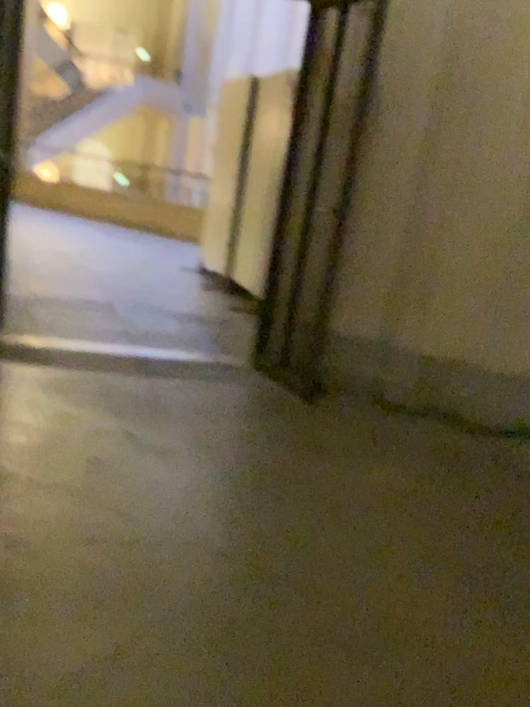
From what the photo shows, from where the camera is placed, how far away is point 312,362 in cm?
501

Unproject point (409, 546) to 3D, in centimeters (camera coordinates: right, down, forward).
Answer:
(50, 67, 313)

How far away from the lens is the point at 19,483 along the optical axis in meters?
3.09

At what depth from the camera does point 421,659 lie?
2.38 m

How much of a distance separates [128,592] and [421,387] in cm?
281

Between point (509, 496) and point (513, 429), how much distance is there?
0.93 m

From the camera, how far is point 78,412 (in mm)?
4051

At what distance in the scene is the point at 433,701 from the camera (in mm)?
2194

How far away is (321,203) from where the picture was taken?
16.3 ft

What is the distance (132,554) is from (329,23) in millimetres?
3281

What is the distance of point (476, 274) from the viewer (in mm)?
4820

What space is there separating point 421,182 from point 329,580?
108 inches

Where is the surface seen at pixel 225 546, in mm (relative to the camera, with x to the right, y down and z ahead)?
(-130, 628, 2892)

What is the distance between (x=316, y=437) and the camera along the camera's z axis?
4259mm

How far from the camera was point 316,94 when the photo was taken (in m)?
5.02

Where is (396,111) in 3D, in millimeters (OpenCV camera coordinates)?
(701, -1294, 4956)
